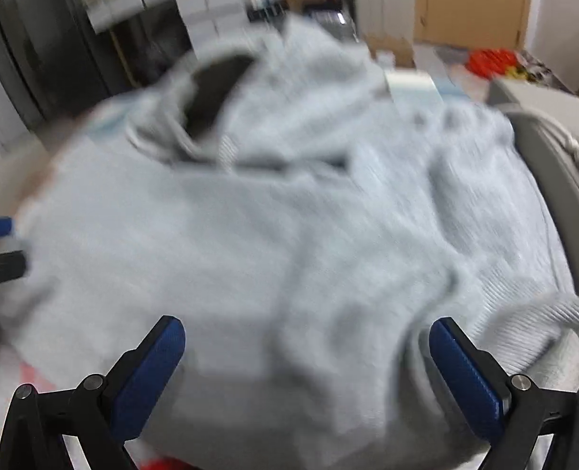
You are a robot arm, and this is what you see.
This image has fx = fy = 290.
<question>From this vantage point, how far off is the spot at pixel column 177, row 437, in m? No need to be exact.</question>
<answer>0.10 m</answer>
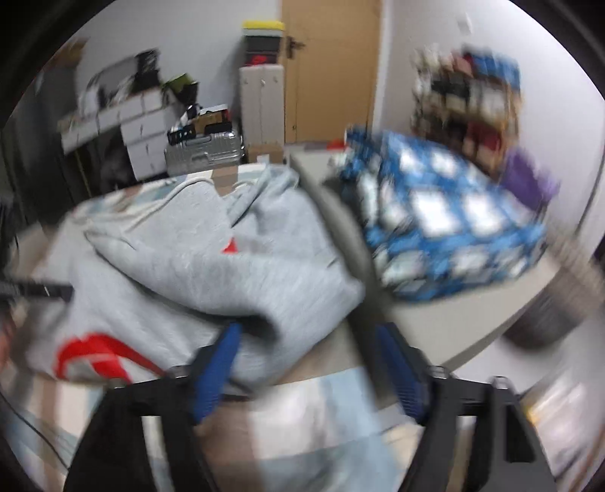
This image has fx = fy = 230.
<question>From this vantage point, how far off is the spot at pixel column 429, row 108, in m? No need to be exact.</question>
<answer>0.97 m</answer>
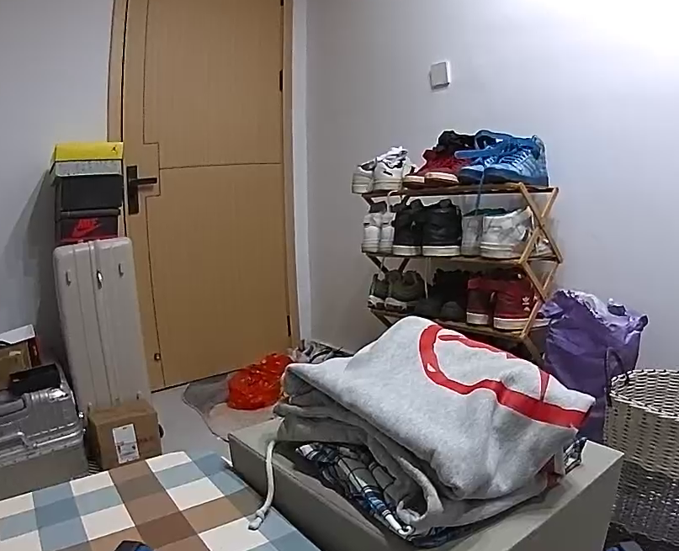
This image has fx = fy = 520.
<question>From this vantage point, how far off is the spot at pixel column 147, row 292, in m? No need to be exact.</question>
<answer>1.90 m</answer>
